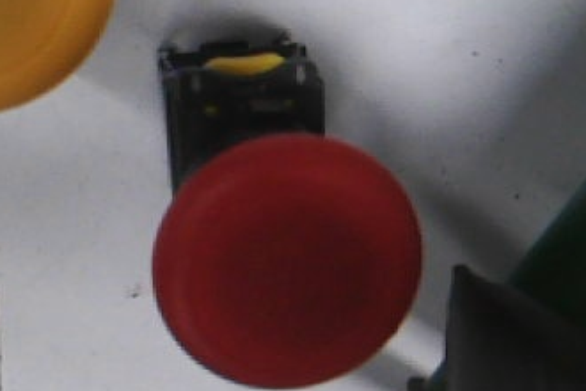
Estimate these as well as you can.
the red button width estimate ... 3.8 cm.
